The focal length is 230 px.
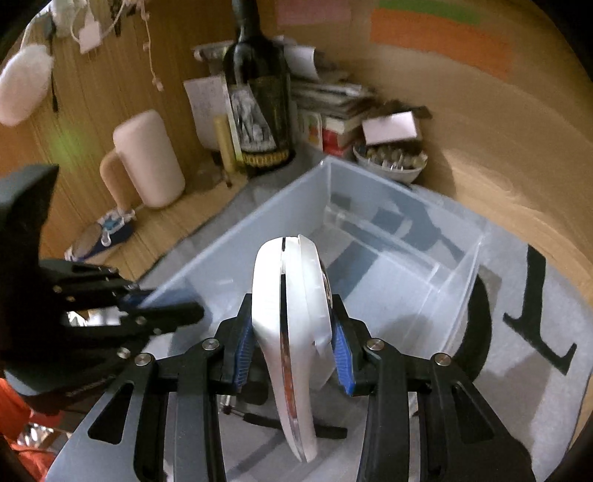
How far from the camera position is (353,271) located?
0.212m

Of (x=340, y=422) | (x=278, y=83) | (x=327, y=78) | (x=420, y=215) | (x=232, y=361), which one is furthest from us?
(x=327, y=78)

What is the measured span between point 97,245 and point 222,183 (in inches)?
8.98

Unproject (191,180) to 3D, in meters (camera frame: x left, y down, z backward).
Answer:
(0.181, -0.120, -0.375)

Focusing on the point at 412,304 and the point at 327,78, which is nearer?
the point at 412,304

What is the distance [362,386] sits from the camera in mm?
62

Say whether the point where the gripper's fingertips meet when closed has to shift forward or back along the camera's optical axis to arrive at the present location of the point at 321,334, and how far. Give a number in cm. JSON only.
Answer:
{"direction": "back", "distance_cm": 3.5}

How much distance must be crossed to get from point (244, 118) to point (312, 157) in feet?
0.366

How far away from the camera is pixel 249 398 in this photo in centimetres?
14.2

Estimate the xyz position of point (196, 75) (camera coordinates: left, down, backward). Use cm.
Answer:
(16.6, -30.0, -29.2)

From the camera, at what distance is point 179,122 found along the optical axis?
32.5cm

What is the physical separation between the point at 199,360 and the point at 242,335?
0.022 metres

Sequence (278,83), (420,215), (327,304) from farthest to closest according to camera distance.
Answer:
1. (278,83)
2. (420,215)
3. (327,304)

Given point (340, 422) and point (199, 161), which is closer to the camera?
point (340, 422)

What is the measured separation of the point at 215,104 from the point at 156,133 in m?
0.111

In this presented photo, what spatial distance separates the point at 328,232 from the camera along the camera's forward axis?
24.6 cm

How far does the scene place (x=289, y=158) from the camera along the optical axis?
28.7 centimetres

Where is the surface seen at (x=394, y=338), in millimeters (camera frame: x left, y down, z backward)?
(-86, 77, -167)

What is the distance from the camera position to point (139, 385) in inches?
2.02

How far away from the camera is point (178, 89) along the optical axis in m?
0.284

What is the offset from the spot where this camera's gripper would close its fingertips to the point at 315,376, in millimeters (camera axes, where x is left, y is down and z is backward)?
(-18, 63, -25)

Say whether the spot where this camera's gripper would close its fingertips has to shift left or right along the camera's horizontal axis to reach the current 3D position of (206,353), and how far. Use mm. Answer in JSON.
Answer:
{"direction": "left", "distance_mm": 31}

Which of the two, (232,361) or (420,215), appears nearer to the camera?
(232,361)

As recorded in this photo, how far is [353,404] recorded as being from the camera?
0.137 metres

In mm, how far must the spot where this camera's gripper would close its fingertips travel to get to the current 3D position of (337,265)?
101

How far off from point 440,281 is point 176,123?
44.4 cm

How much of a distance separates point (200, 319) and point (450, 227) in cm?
20.6
